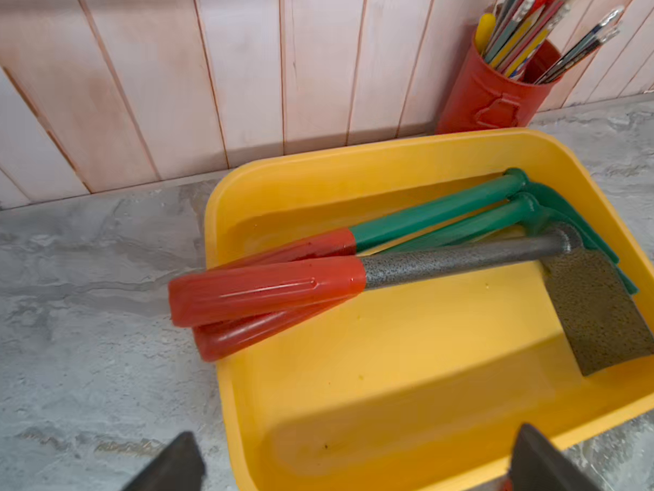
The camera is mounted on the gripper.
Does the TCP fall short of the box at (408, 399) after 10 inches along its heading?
nope
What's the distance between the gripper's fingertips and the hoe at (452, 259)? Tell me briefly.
The hoe at (452, 259) lies roughly 0.191 metres from the fingertips.
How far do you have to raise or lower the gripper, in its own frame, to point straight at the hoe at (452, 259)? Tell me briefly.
Shift 0.047 metres down.
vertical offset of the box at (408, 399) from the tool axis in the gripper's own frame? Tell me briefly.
It's 0.154 metres down.
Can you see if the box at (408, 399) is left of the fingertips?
nope
